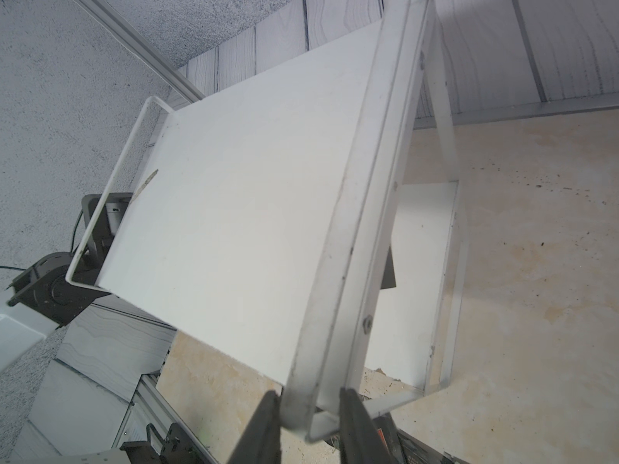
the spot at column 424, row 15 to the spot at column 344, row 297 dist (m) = 0.135
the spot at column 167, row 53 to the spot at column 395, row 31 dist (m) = 0.683
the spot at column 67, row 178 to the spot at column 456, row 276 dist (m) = 0.761
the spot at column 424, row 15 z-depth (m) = 0.133
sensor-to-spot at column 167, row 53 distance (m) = 0.627
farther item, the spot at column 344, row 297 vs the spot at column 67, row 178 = spot at column 67, row 178
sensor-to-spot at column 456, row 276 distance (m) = 0.382
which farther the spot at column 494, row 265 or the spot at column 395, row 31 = spot at column 494, row 265
